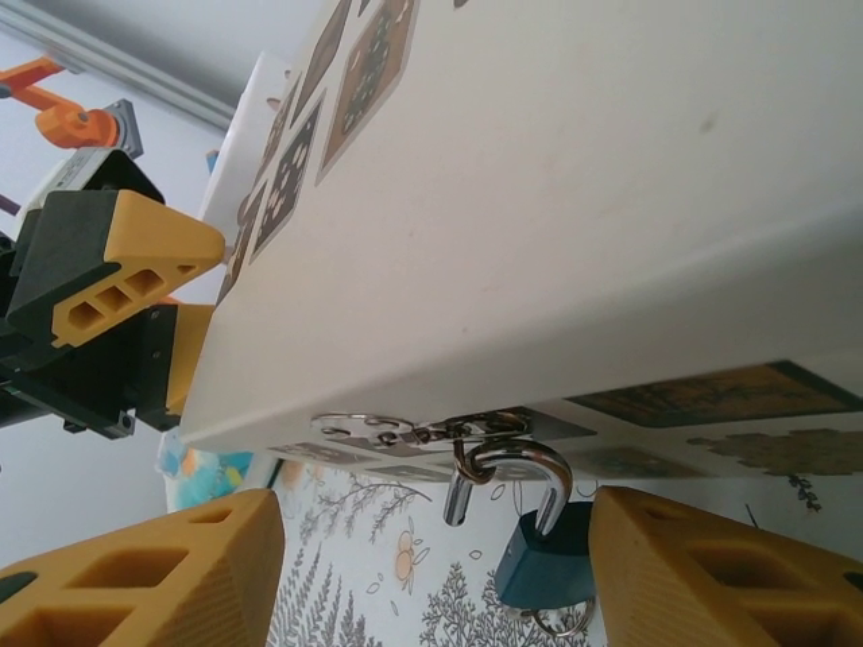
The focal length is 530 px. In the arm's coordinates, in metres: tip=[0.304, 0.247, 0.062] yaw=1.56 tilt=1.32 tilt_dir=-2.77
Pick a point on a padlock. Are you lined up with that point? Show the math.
Padlock: pixel (542, 564)
Going straight down, the gripper lands at: (535, 535)
Error right in the picture ≈ -0.003 m
Error up in the picture ≈ -0.004 m
Picture right, in the arm's axes = (cos(yaw), sin(yaw)) = (cos(1.56), sin(1.56)) = (0.011, 1.000)
Picture up, in the arm's axes = (-sin(yaw), cos(yaw)) = (-1.000, 0.011)
Move = error right × picture right + error up × picture up = -0.003 × (0.011, 1.000) + (-0.004) × (-1.000, 0.011) = (0.004, -0.003) m
Goal = tip + move = (0.304, 0.247) + (0.004, -0.003) = (0.308, 0.244) m
Distance to move = √(0.004² + (-0.003)²) = 0.005 m
Lined up (within 0.02 m)? 0.005 < 0.02, so yes
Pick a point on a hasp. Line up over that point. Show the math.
Hasp: pixel (406, 432)
Going straight down, the gripper lands at: (535, 535)
Error right in the picture ≈ 0.012 m (measured parallel to the ground, though from here the point appears left of the landing spot)
Error up in the picture ≈ 0.008 m
Picture right, in the arm's axes = (cos(yaw), sin(yaw)) = (cos(1.56), sin(1.56)) = (0.011, 1.000)
Picture up, in the arm's axes = (-sin(yaw), cos(yaw)) = (-1.000, 0.011)
Move = error right × picture right + error up × picture up = 0.012 × (0.011, 1.000) + 0.008 × (-1.000, 0.011) = (-0.008, 0.012) m
Goal = tip + move = (0.304, 0.247) + (-0.008, 0.012) = (0.296, 0.259) m
Distance to move = √((-0.008)² + 0.012²) = 0.014 m
Lined up before moving (within 0.02 m)? 0.014 < 0.02, so yes
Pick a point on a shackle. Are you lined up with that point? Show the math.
Shackle: pixel (519, 460)
Going straight down, the gripper lands at: (535, 535)
Error right in the picture ≈ 0.018 m (measured parallel to the ground, though from here the point appears left of the landing spot)
Error up in the picture ≈ 0.005 m
Picture right, in the arm's axes = (cos(yaw), sin(yaw)) = (cos(1.56), sin(1.56)) = (0.011, 1.000)
Picture up, in the arm's axes = (-sin(yaw), cos(yaw)) = (-1.000, 0.011)
Move = error right × picture right + error up × picture up = 0.018 × (0.011, 1.000) + 0.005 × (-1.000, 0.011) = (-0.005, 0.018) m
Goal = tip + move = (0.304, 0.247) + (-0.005, 0.018) = (0.299, 0.265) m
Distance to move = √((-0.005)² + 0.018²) = 0.019 m
Lined up (within 0.02 m)? 0.019 < 0.02, so yes
